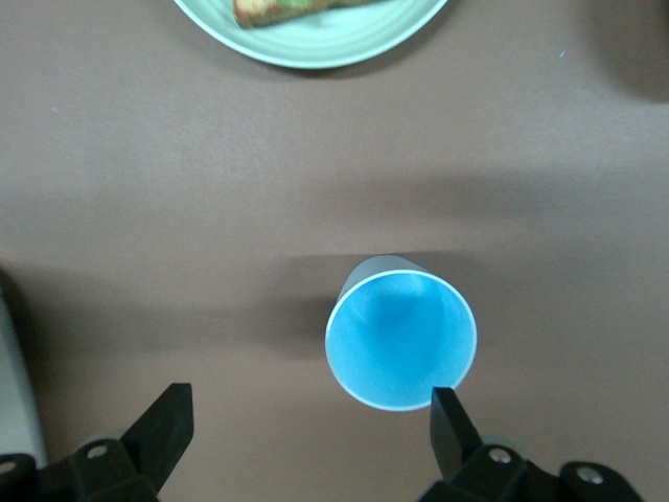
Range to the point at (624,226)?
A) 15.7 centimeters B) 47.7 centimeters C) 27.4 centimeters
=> C) 27.4 centimeters
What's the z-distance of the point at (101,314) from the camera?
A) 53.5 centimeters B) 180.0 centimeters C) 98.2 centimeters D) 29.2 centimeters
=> D) 29.2 centimeters
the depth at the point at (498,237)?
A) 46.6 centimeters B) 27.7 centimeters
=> B) 27.7 centimeters
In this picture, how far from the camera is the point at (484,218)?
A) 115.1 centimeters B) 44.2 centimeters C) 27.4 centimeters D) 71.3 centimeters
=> C) 27.4 centimeters
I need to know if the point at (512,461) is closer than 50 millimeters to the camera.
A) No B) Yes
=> A) No
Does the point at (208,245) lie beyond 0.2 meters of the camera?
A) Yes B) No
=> A) Yes
